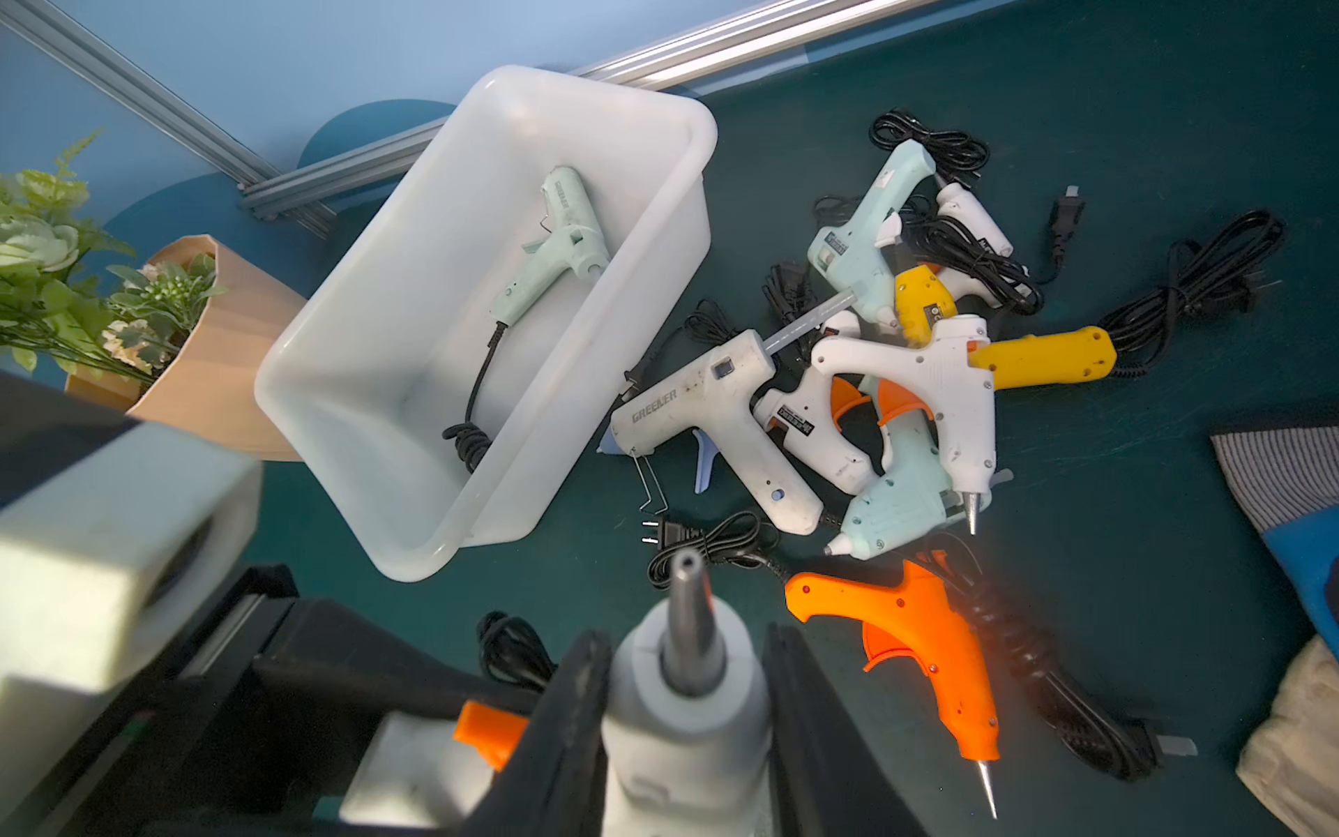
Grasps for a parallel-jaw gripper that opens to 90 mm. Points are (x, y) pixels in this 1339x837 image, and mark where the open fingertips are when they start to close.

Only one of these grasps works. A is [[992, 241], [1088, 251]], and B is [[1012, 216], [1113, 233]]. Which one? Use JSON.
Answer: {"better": "B", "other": "blocked"}

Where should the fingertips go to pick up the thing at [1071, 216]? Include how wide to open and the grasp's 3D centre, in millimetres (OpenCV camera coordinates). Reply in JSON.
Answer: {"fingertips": [[1031, 217], [1092, 228]], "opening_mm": 40, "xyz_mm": [303, -124, 362]}

